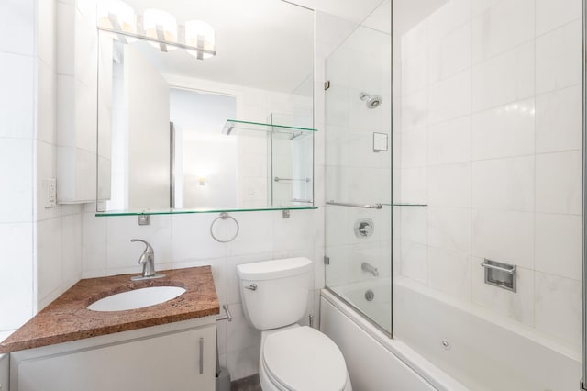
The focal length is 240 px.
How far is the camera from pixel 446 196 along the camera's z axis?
1.54 m

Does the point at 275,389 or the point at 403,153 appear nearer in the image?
the point at 275,389

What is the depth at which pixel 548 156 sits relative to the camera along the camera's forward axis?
3.58 feet

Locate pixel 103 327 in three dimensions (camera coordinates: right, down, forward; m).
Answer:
(-0.58, 0.40, 0.72)

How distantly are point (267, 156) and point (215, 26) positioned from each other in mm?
766

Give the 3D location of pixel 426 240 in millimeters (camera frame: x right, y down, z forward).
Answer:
(932, 313, 1681)

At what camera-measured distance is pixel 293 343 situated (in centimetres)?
115

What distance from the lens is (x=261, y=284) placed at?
123cm

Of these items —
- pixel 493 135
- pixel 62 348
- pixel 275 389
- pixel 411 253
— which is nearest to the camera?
pixel 62 348

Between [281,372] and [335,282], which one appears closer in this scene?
[281,372]

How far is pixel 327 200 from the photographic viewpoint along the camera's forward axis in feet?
5.24

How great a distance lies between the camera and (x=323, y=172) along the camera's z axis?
161cm

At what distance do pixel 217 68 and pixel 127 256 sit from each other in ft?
3.60

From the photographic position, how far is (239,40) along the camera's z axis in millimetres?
1397

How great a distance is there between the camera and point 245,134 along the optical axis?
137 centimetres

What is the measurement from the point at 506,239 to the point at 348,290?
0.87 meters

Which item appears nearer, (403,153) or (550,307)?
(550,307)

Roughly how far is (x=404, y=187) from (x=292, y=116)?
1053 mm

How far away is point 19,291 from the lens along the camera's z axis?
2.62ft

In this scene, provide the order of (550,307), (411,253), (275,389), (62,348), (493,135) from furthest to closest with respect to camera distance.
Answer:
(411,253) > (493,135) > (550,307) > (275,389) > (62,348)

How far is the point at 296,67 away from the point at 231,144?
69 centimetres

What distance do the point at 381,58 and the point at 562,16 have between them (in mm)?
761

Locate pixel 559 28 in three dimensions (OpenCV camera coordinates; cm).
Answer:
(117, -73, 105)
